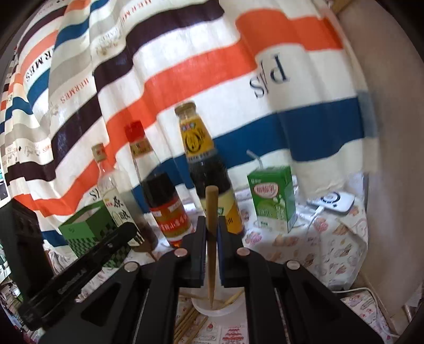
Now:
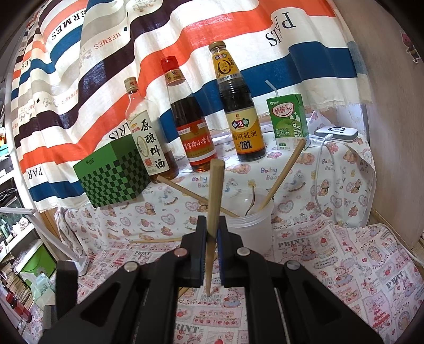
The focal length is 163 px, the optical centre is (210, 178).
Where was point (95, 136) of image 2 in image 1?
[75, 196]
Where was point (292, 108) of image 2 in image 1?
[276, 190]
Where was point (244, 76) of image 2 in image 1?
[220, 145]
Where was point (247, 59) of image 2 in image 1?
[225, 120]
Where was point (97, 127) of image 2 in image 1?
[76, 187]
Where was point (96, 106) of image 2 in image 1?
[70, 168]
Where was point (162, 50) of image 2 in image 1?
[127, 108]
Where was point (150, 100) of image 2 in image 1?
[120, 170]
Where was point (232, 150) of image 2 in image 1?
hidden
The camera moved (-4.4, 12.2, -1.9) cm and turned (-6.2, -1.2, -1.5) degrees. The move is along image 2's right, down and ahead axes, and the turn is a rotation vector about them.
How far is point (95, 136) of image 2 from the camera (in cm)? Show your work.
Same point in image 1: (75, 196)
Lens distortion: too large to triangulate
Depth by eye ≈ 36.5 cm
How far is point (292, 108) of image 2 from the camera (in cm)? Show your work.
Same point in image 1: (276, 190)
Lens distortion: too large to triangulate
Depth by eye ≈ 24.9 cm
